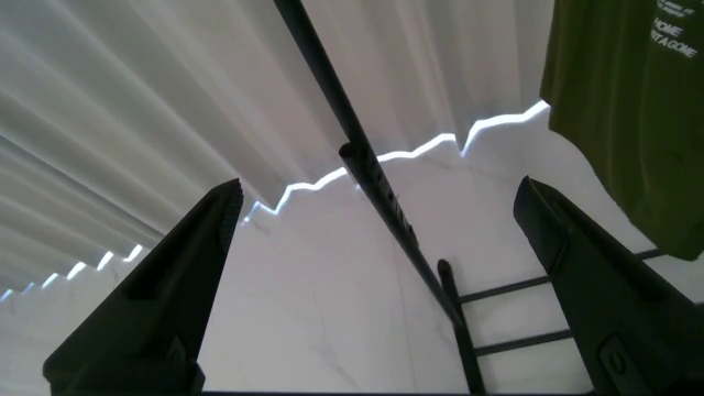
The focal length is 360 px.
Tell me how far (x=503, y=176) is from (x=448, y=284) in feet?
1.36

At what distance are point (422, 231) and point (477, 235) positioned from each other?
0.17 metres

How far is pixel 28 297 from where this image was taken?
1.83 metres

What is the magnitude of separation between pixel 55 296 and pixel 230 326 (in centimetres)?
114.9

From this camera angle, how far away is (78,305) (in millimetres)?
1652

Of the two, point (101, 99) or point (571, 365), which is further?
point (101, 99)

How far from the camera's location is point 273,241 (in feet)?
4.58

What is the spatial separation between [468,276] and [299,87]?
2.472 ft

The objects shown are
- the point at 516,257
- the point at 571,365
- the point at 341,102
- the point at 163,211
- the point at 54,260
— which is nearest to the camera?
the point at 341,102

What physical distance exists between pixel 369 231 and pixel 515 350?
1.867 feet

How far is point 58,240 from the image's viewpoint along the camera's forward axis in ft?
5.23

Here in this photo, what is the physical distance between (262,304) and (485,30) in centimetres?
112.8

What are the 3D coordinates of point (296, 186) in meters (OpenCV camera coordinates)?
(-0.218, -0.055, 1.476)

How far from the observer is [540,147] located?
1165 mm

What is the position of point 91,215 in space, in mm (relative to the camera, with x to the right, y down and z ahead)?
(-1044, 61, 1434)

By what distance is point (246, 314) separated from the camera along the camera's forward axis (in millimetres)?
1263

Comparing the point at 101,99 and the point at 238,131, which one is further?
the point at 238,131

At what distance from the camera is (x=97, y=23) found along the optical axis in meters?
0.89

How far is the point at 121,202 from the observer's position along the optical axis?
54.65 inches

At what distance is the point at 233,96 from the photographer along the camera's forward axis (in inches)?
43.93

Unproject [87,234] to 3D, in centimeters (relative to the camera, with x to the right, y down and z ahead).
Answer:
(-116.1, 15.4, 156.7)

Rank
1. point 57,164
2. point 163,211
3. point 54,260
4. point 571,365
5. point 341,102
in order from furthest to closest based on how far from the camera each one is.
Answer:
point 54,260 → point 163,211 → point 57,164 → point 571,365 → point 341,102
